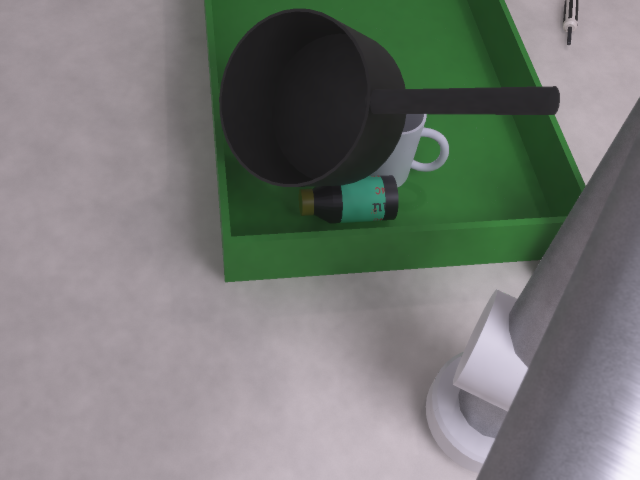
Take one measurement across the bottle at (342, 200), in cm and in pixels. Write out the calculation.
Physical span ~ 10.9 cm
Edges: (299, 203), (397, 197)
Span in pixels = sqrt((397 - 299)**2 + (203 - 197)**2) = 98 px
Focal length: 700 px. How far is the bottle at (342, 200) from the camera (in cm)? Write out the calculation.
Distance = focal length * physical span / span in pixels = 700 * 10.9 / 98 = 77.9 cm
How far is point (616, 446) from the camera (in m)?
0.243
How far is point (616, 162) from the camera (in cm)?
42.4
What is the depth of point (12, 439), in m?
0.632
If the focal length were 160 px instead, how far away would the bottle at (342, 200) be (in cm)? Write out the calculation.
Distance = focal length * physical span / span in pixels = 160 * 10.9 / 98 = 17.8 cm
